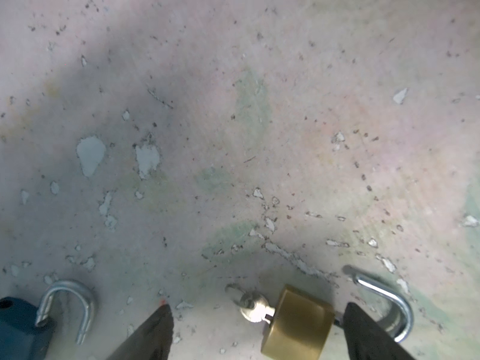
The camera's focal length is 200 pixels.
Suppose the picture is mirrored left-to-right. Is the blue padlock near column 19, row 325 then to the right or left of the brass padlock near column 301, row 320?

Right

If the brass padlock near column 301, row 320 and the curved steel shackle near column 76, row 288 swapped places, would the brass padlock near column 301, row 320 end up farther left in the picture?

Yes

